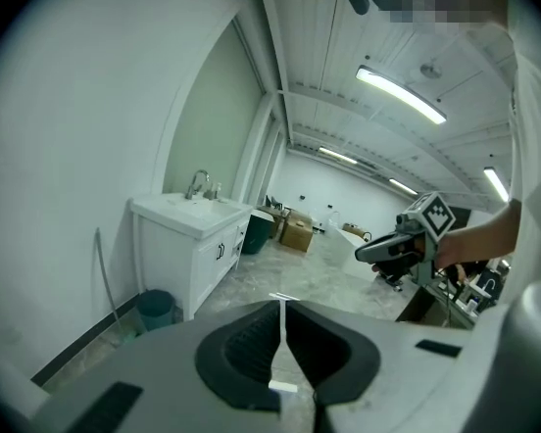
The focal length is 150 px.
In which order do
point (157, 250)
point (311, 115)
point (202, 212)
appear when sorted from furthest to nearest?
1. point (311, 115)
2. point (202, 212)
3. point (157, 250)

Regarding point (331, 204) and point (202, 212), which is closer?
point (202, 212)

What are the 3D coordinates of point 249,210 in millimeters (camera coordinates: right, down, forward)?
(-213, -65, 1486)

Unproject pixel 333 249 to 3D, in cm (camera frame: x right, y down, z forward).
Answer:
(155.8, 80.6, 338.7)

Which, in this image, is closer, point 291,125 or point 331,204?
point 291,125

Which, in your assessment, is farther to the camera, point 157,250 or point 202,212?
point 202,212

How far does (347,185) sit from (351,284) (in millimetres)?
3708

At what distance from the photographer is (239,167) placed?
2.353 m

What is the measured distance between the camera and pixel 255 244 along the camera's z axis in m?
2.171

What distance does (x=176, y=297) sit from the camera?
76.6 centimetres

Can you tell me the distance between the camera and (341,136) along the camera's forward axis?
334.1cm

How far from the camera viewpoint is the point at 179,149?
104.7 centimetres

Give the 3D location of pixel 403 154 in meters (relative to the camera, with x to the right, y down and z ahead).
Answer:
(3.118, -1.546, 2.620)

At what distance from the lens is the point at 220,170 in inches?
71.26

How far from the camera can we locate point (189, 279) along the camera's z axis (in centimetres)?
70.5

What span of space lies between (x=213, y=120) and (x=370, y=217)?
18.315 ft

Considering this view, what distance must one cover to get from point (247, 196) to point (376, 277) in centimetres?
347.1

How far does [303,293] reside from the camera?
1639 mm

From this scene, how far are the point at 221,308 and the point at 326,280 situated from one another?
64.08 inches

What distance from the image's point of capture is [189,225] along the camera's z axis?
0.639 metres

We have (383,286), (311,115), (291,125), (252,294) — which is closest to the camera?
(252,294)

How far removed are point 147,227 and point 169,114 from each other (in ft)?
2.271

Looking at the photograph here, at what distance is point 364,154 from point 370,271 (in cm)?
310.3
